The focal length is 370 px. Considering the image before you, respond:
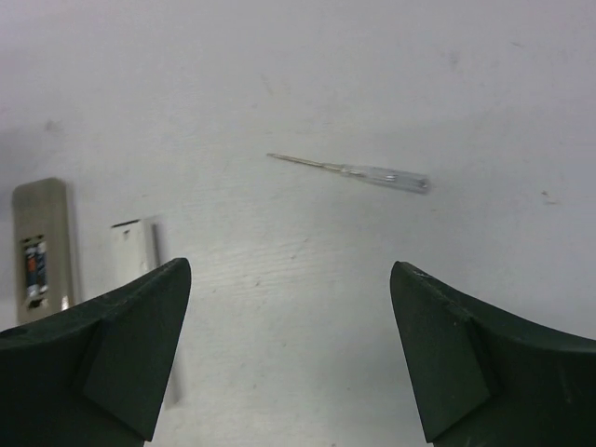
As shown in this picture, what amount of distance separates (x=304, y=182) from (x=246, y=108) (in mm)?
90

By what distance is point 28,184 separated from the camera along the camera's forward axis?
335mm

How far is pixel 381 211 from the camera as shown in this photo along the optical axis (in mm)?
299

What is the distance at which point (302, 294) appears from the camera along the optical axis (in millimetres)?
293

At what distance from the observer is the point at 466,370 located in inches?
3.34

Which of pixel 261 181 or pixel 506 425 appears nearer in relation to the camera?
pixel 506 425

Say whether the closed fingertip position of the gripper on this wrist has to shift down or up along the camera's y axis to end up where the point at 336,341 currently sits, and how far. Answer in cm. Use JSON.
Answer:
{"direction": "down", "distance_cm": 7.3}

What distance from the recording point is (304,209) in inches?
12.11

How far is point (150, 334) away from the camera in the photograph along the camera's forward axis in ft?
0.354

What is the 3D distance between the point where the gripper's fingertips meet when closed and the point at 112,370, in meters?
0.077

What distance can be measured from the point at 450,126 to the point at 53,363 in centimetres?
31.6

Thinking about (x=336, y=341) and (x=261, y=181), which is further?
(x=261, y=181)

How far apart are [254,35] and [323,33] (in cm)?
6.6

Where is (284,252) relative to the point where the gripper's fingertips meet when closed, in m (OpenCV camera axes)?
(-0.007, 0.006, 0.152)

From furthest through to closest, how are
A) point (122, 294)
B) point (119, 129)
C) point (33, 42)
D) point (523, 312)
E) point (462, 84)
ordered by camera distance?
point (33, 42), point (119, 129), point (462, 84), point (523, 312), point (122, 294)

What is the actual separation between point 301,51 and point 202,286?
0.230 metres

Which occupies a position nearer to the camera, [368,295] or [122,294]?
[122,294]

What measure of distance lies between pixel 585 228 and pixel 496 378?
275 mm

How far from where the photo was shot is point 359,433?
10.50 inches

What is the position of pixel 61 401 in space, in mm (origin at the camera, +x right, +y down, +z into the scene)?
(-44, 33, 67)

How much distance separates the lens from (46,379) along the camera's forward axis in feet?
0.206

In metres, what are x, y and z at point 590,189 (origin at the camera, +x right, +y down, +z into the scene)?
(0.230, -0.026, 0.283)

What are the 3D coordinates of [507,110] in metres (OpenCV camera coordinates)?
(0.178, -0.094, 0.304)

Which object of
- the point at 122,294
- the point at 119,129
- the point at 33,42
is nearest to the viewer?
the point at 122,294

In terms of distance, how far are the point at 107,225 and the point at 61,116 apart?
0.127 m

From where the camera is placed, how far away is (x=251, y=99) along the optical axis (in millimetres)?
335

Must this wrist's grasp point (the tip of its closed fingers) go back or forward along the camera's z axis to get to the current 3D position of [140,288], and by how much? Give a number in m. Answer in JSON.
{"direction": "back", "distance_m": 0.043}
